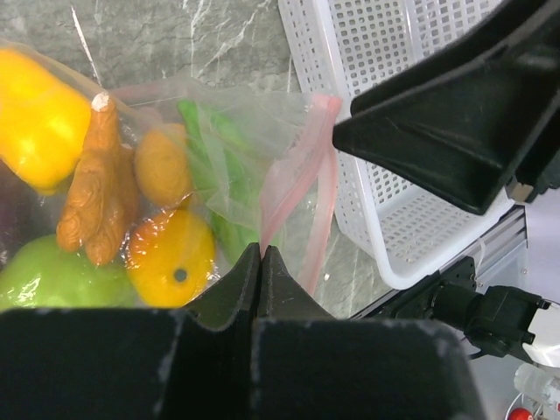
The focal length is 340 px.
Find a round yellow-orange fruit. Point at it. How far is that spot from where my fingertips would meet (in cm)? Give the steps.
Where the fingertips would meet: at (265, 253), depth ~ 14.9 cm
Round yellow-orange fruit: at (160, 159), depth ~ 23.5 cm
Forward = object depth - fingertip depth = 23.5 - 14.9 = 8.6 cm
Right of the fingertips ~ -7.5 cm
Down from the fingertips ~ -5.4 cm
Straight-line distance = sqrt(forward**2 + right**2 + down**2) = sqrt(8.6**2 + (-7.5)**2 + (-5.4)**2) = 12.6 cm
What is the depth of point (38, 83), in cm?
20.6
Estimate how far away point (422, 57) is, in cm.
44.5
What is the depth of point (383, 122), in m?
0.16
